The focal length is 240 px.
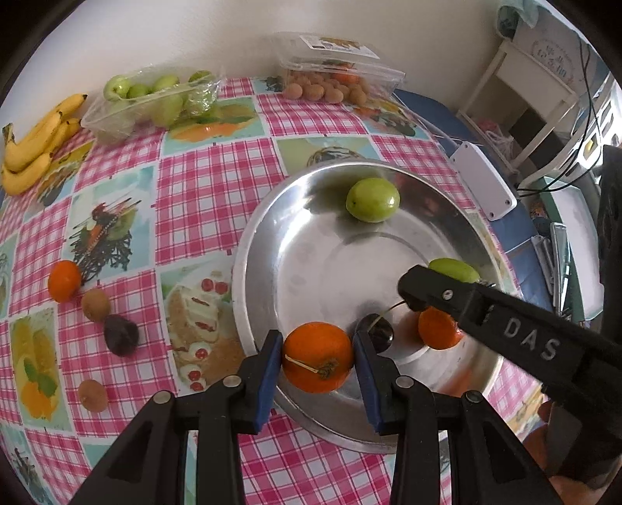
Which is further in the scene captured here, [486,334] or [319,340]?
[319,340]

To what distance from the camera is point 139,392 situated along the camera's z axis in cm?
12.0

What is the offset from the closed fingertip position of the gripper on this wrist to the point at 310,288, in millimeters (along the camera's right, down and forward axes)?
(-3, -24, 44)

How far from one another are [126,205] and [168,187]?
47mm

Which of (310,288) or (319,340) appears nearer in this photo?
(319,340)

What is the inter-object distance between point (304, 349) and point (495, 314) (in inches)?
3.13

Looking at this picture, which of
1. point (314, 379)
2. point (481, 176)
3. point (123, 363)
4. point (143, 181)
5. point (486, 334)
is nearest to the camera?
point (486, 334)

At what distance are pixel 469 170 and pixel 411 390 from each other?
0.33 meters

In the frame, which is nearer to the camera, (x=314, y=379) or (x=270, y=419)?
(x=314, y=379)

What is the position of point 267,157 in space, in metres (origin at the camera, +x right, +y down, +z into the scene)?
(-0.047, -0.114, 0.213)

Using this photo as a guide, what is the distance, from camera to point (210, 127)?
0.22 m

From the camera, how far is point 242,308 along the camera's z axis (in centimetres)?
12.8

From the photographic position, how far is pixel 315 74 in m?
0.22

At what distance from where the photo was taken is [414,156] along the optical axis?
10.50 inches

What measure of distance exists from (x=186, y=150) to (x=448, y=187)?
0.31m

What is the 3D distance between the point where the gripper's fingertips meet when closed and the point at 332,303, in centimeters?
4.7

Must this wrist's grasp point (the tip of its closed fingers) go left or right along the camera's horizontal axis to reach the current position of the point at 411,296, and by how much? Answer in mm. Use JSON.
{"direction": "right", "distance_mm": 59}

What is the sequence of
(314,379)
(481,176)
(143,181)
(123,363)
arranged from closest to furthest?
(314,379) < (123,363) < (143,181) < (481,176)

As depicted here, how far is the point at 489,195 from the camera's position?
25.0 centimetres

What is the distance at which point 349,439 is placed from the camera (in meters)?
0.11

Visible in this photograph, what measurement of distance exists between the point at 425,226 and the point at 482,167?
0.520 ft

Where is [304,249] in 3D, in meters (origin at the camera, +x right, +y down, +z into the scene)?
(-0.008, -0.019, 0.184)

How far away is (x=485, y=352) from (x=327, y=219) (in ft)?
0.60

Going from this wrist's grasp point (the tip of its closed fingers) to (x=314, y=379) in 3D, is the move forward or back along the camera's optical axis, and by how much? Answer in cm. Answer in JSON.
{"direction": "back", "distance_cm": 2.9}

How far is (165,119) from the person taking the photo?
7.61 inches

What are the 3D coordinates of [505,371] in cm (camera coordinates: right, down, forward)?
(20.4, 10.5, 18.0)

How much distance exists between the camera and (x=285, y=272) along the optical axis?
0.17 m
